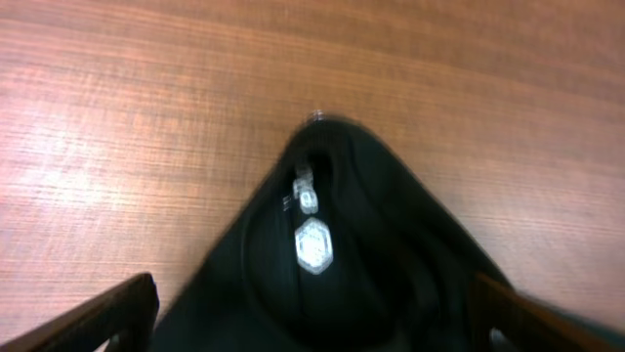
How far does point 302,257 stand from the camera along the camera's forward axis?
145mm

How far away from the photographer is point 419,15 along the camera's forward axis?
169mm

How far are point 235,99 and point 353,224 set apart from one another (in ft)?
0.260

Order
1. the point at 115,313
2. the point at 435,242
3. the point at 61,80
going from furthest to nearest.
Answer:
the point at 435,242 → the point at 61,80 → the point at 115,313

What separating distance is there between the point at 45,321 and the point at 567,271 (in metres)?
0.257

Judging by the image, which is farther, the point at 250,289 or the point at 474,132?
the point at 474,132

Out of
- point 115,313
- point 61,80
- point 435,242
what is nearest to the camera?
point 115,313

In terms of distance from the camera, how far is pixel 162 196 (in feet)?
0.444

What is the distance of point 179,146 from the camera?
13.8 cm

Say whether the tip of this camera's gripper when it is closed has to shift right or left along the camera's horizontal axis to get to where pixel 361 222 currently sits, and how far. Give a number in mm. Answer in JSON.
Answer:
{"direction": "right", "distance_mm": 24}

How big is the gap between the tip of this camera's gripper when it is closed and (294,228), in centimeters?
5.2

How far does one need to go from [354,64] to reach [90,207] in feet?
0.445

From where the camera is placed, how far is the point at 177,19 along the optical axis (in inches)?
5.57

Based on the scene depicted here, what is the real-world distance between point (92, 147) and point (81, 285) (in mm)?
56

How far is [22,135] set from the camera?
0.126 m

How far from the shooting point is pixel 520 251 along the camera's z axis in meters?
0.173

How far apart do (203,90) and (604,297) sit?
9.81 inches

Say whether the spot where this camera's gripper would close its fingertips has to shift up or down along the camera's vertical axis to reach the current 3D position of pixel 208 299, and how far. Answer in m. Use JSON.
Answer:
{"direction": "down", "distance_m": 0.019}

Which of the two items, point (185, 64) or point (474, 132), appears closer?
point (185, 64)

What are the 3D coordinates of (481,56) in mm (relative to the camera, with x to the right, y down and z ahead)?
(95, -68, 176)

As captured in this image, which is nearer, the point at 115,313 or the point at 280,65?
the point at 115,313

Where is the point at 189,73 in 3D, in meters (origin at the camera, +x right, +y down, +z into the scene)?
(-0.055, -0.046, 0.141)

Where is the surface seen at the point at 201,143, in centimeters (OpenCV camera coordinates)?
(-4.9, -1.5, 14.0)

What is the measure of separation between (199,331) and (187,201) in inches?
2.19

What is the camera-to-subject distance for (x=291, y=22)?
0.503 feet

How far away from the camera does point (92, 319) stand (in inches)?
2.68

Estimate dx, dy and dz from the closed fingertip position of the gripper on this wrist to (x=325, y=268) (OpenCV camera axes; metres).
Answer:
(0.007, 0.009, 0.051)
